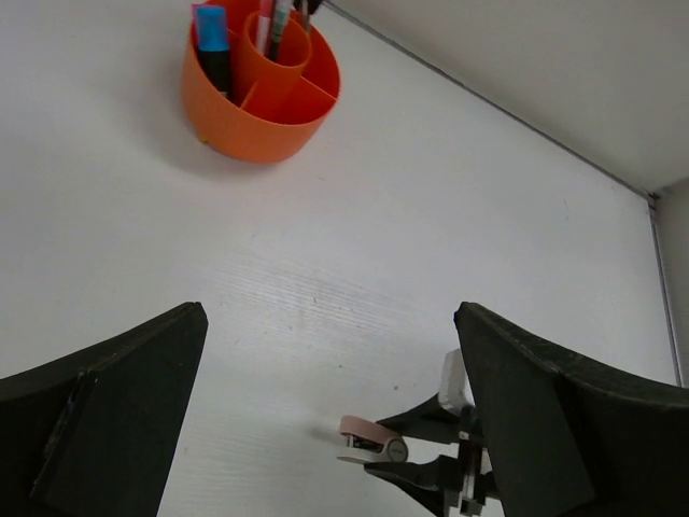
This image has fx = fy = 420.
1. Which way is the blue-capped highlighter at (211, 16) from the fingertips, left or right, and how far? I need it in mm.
Left by 107 mm
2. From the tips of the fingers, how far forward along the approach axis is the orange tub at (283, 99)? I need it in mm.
Around 312 mm
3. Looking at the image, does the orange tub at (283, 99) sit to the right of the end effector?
No
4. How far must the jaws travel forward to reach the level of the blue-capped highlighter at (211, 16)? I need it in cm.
Around 29.9 cm
